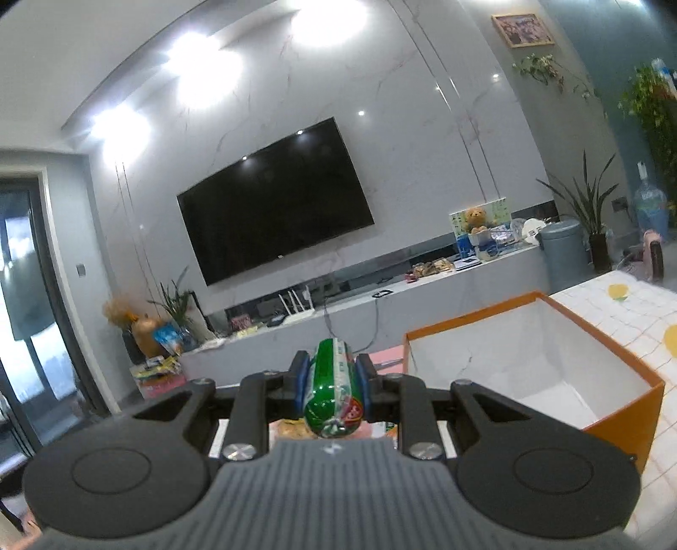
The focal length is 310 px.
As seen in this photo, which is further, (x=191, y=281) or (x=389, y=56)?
(x=191, y=281)

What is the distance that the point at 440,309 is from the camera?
5.298 ft

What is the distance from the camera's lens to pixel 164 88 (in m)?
1.941

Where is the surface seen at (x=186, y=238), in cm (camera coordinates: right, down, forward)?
(-106.8, -33.6, 211.8)

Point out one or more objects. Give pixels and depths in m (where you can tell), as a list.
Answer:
- black TV [275, 199]: 1.839 m
- open orange box [614, 360]
- grey bin [565, 250]: 1.226 m
- green sausage-shaped snack [334, 391]: 0.095 m
- grey TV bench [381, 305]: 1.673 m

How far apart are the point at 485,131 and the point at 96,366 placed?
134.17 inches

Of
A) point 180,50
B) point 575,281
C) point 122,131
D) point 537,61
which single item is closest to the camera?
point 575,281

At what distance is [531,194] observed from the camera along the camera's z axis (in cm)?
162.2

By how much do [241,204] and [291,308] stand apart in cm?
73.6

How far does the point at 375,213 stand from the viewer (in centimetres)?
183.5

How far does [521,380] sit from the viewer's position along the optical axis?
37.8cm

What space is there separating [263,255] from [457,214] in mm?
1196

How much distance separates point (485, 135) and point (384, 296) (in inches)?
45.68

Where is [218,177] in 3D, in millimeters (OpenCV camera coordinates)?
(-745, -691, 1884)

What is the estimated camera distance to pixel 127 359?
2436 mm

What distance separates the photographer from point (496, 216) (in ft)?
5.486

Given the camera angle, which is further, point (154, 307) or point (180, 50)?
point (154, 307)

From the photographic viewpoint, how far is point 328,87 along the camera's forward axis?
1.719 m
